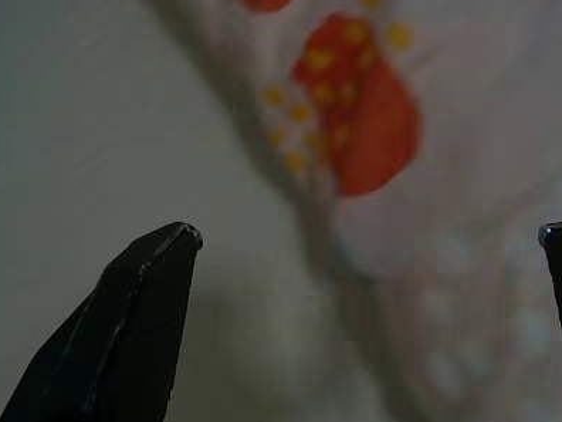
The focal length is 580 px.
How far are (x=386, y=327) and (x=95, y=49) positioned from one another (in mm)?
283

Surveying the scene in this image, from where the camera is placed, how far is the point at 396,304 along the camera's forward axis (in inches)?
8.30

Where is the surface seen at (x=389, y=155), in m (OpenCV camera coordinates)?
(0.038, -0.020, 0.202)

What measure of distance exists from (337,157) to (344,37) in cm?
4.5

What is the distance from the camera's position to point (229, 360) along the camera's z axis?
31.6 cm

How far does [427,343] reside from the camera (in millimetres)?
201

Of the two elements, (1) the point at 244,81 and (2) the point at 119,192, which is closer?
(1) the point at 244,81

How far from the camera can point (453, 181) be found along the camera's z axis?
0.611ft

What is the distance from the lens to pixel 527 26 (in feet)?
0.585

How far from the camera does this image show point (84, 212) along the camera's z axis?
0.364 m

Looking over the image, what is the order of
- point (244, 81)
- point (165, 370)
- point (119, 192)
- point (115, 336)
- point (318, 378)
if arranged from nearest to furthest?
1. point (115, 336)
2. point (165, 370)
3. point (244, 81)
4. point (318, 378)
5. point (119, 192)

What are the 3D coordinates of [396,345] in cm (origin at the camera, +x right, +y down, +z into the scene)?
(4.4, 5.1, 22.2)

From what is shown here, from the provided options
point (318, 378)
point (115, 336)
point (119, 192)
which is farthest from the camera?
point (119, 192)

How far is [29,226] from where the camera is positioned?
0.373 metres

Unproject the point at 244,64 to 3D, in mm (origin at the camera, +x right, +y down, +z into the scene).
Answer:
(-15, -63, 249)

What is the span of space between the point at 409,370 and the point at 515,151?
0.305 ft

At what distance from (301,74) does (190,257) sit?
13.2 cm

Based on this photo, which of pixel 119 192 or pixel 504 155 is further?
pixel 119 192

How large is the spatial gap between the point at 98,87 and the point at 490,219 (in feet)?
0.954

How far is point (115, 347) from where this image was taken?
0.076m

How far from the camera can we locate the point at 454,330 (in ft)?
0.622
